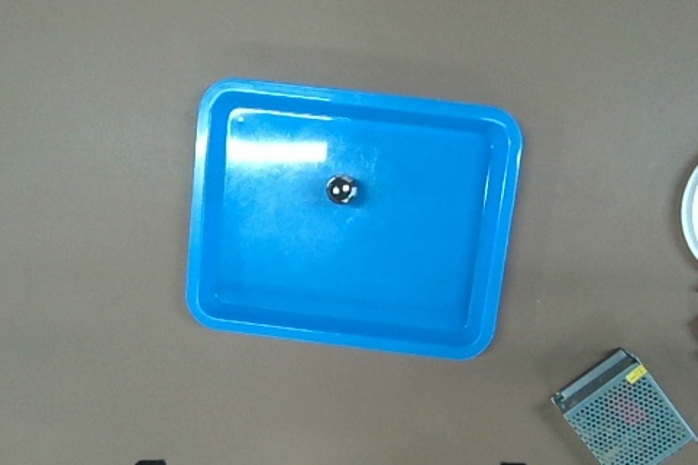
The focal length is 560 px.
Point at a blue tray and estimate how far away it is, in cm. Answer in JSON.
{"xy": [352, 220], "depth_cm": 61.4}
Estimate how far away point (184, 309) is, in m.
0.636
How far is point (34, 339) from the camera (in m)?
0.647
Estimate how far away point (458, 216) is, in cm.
60.9
